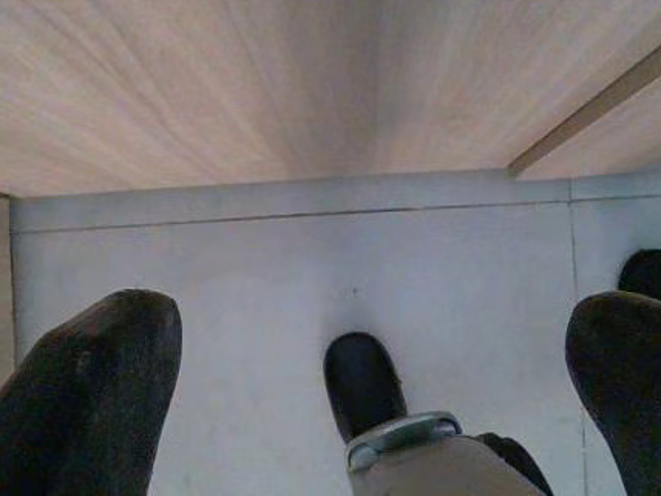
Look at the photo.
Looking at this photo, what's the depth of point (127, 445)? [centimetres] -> 7.7 centimeters.
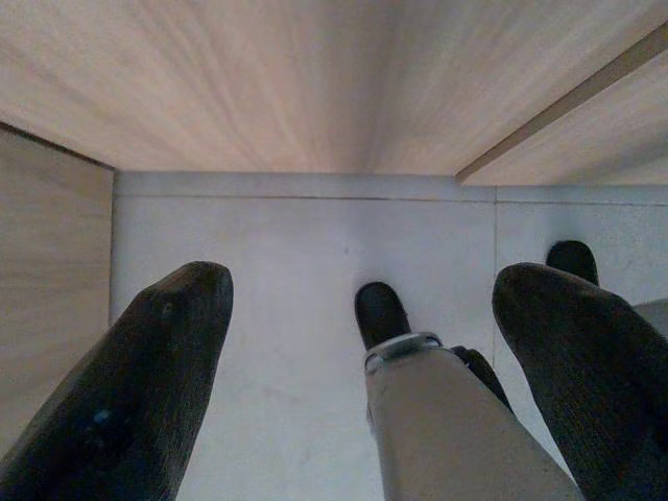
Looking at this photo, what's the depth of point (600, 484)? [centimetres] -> 6.8 centimeters.
